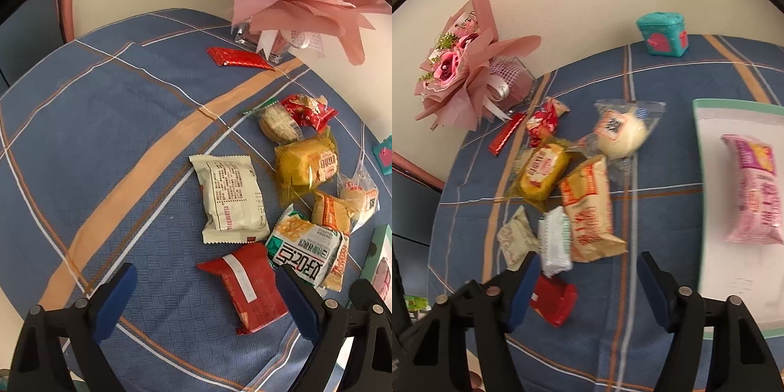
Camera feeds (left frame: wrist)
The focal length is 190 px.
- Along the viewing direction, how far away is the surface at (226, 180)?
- 159 mm
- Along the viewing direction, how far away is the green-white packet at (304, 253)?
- 128 mm
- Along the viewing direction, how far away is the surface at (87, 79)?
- 197 mm
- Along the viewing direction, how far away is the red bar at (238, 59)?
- 249 mm
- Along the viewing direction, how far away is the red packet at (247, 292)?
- 125 mm
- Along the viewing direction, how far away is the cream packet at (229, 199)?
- 154 mm
